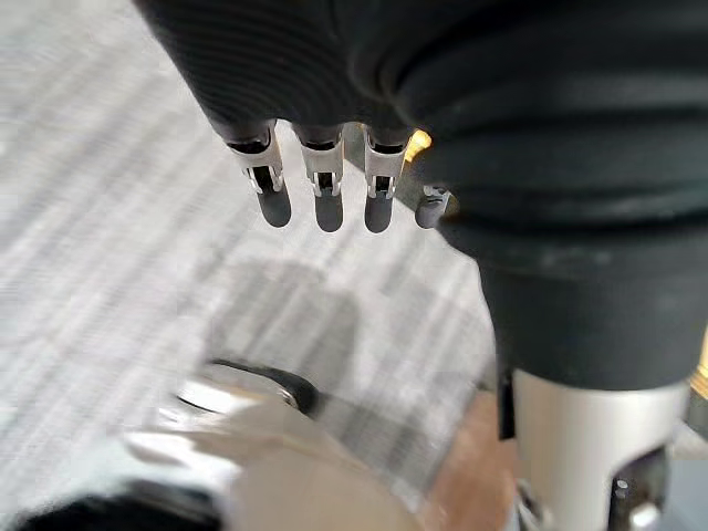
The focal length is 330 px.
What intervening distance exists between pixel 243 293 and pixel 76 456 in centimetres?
31.0

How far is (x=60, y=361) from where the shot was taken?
0.470 metres

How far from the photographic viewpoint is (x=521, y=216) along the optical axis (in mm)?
46

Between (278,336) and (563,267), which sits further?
(278,336)

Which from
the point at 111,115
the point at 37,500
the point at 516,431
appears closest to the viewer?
the point at 516,431

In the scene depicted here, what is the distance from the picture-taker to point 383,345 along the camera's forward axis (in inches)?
23.89

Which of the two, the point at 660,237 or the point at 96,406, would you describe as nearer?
the point at 660,237

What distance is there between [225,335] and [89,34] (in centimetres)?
56.1

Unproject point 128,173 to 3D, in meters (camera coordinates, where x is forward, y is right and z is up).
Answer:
(0.535, -0.376, 0.166)

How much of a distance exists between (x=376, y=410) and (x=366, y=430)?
3.6 cm

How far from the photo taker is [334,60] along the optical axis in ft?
0.207

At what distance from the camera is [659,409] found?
0.047 m

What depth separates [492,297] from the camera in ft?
0.180

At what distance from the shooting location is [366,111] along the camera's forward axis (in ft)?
0.282

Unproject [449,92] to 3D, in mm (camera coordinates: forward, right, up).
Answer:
(47, 12, 26)

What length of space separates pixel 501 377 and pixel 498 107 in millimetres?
44

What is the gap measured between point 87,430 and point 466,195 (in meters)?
0.620

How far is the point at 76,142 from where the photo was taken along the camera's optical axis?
20.56 inches

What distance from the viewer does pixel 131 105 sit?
555 millimetres

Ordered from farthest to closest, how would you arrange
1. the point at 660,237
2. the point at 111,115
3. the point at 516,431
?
the point at 111,115, the point at 516,431, the point at 660,237

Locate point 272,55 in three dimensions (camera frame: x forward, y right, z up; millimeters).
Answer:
(63, -17, 42)

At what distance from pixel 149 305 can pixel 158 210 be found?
0.503ft
